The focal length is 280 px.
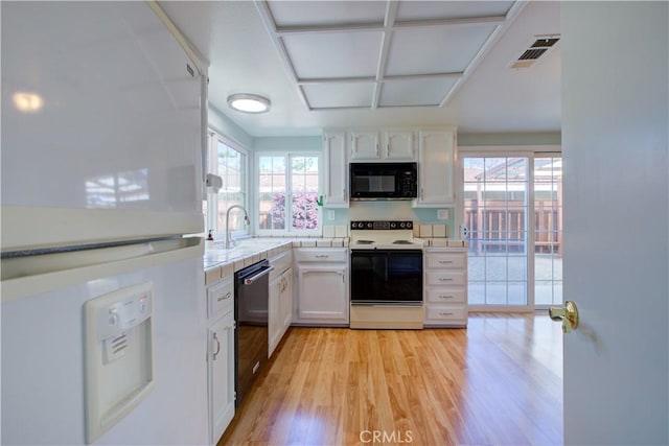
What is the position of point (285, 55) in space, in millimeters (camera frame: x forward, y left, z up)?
(1661, 293, 1009)

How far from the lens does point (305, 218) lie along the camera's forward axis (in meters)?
3.57

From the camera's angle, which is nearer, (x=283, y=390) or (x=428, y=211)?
(x=283, y=390)

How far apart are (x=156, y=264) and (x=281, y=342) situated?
223cm

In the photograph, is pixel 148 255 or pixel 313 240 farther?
pixel 313 240

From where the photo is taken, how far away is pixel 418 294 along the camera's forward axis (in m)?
2.82

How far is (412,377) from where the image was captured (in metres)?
1.96

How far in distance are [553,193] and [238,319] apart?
381cm

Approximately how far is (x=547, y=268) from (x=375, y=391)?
291 cm

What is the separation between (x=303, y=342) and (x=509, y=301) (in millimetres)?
2555

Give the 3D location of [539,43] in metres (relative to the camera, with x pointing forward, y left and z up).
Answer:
(1.64, -1.22, 1.07)

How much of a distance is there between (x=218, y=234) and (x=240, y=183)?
2.93 feet

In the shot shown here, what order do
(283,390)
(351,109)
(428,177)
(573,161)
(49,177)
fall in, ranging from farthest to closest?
(428,177)
(351,109)
(283,390)
(573,161)
(49,177)

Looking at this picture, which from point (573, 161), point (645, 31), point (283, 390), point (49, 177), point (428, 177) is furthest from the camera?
point (428, 177)

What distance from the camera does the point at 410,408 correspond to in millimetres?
1638

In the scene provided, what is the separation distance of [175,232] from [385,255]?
2.37 metres

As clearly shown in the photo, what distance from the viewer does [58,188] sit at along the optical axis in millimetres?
370

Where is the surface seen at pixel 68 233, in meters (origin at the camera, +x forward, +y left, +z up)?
(0.38, 0.36, -0.01)

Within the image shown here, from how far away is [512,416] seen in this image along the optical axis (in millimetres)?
1588

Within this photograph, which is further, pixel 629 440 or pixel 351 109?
pixel 351 109

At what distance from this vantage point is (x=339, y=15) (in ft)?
4.50

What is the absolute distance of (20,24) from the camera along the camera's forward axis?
0.34m

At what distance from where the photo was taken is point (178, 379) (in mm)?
670
